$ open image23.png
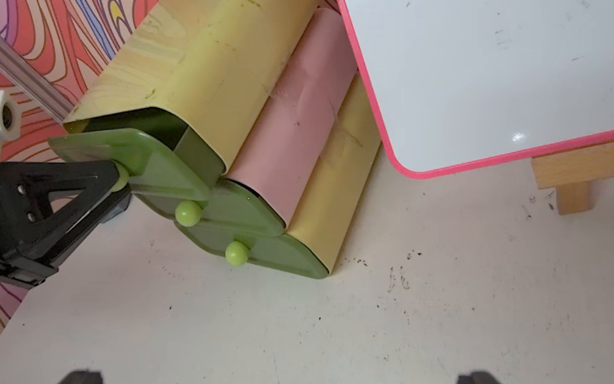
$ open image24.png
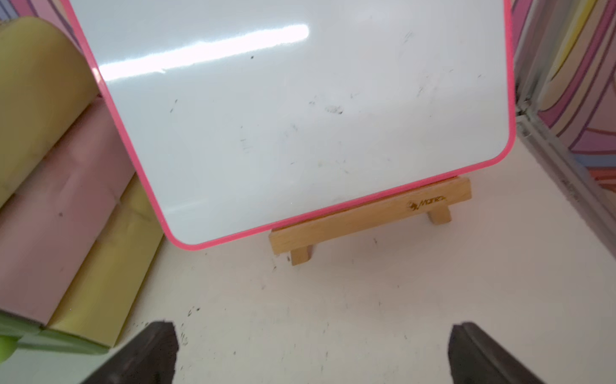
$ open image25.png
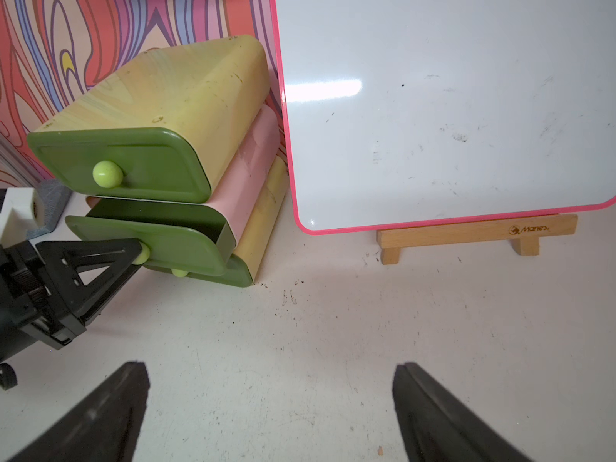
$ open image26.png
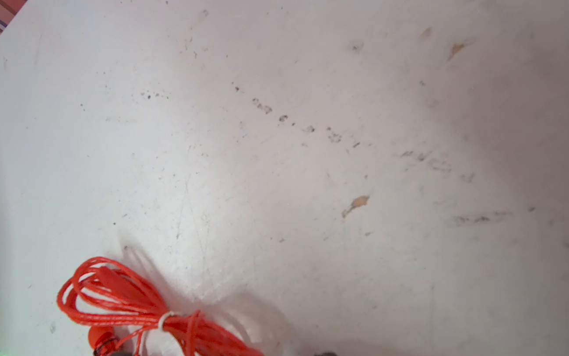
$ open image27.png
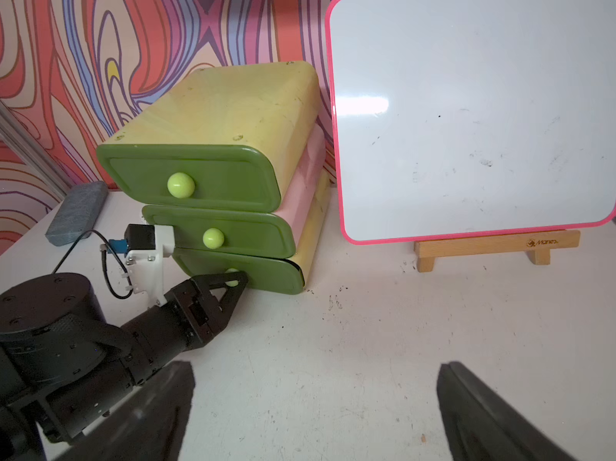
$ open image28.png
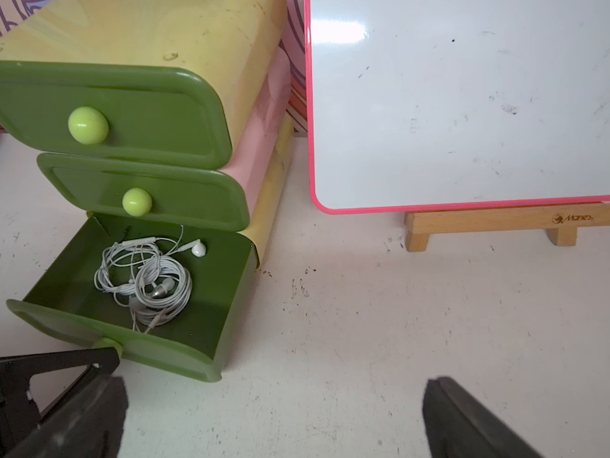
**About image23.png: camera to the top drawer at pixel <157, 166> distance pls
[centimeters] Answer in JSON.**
{"result_cm": 29.1}

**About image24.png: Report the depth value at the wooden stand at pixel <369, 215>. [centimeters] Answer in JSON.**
{"result_cm": 27.0}

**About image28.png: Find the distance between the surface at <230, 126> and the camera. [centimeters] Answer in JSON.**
{"result_cm": 20.4}

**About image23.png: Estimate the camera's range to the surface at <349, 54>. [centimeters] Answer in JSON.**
{"result_cm": 39.2}

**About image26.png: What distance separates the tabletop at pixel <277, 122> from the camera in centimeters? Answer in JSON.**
{"result_cm": 13.7}

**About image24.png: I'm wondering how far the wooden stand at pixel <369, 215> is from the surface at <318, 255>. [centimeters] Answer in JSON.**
{"result_cm": 7.9}

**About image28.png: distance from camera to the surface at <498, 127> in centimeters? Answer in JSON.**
{"result_cm": 31.0}

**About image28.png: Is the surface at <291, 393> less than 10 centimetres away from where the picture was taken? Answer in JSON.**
{"result": false}

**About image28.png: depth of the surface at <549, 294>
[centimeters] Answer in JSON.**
{"result_cm": 33.9}

